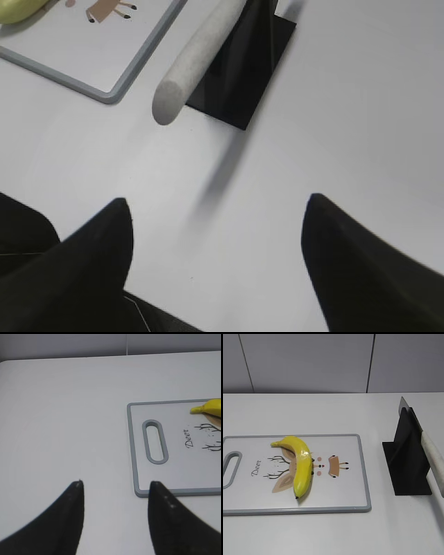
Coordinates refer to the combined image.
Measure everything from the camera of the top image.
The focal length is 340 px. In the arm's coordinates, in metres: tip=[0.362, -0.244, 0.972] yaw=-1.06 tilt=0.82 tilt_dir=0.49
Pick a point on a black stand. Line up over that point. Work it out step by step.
Black stand: pixel (242, 69)
Going straight down, the gripper lands at: (211, 266)
Offset right in the image ≈ 0.031 m
Offset up in the image ≈ 0.187 m
Image right, in the arm's axes = (cos(yaw), sin(yaw)) = (cos(-1.06), sin(-1.06)) = (0.489, -0.872)
Image up, in the arm's axes = (-sin(yaw), cos(yaw)) = (0.872, 0.489)
Move = offset right × image right + offset up × image up = 0.031 × (0.489, -0.872) + 0.187 × (0.872, 0.489) = (0.178, 0.064) m
Target = tip + move = (0.362, -0.244) + (0.178, 0.064) = (0.540, -0.180) m
Distance to move = √(0.178² + 0.064²) = 0.189 m
Already lined up (within 0.02 m)? 0.189 ≥ 0.02, so no
